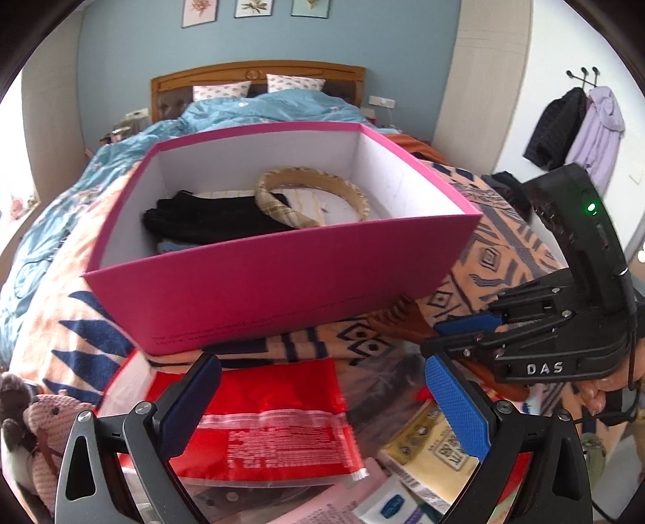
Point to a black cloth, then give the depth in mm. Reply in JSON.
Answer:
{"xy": [202, 218], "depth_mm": 251}

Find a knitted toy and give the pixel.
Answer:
(44, 419)

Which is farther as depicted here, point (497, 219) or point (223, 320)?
point (497, 219)

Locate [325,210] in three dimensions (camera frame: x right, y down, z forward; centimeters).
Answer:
(0.2, -9.7, 31.6)

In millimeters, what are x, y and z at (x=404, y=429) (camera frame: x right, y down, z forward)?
(50, 89, 129)

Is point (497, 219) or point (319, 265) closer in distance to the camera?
point (319, 265)

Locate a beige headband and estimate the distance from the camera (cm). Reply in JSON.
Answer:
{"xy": [315, 198], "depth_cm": 31.5}

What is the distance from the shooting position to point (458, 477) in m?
0.092

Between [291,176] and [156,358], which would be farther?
[291,176]

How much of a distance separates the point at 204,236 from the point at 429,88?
251.8 centimetres

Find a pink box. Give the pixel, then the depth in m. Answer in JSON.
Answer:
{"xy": [282, 278], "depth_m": 0.149}

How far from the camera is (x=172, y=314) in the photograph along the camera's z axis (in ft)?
0.455

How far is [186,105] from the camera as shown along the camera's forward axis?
1360 millimetres

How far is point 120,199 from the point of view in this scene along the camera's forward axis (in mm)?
146

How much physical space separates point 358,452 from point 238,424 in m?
0.065

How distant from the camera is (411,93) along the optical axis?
1670 mm

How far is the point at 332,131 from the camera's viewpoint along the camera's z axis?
303 mm

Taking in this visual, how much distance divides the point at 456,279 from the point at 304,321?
19.3 centimetres

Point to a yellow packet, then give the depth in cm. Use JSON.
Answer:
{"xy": [435, 448], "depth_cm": 11.2}

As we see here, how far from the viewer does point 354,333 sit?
212 millimetres

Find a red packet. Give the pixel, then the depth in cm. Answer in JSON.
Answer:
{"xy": [274, 423], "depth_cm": 11.7}

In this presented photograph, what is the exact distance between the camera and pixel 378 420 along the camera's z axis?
159 mm

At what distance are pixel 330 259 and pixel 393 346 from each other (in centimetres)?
9.6
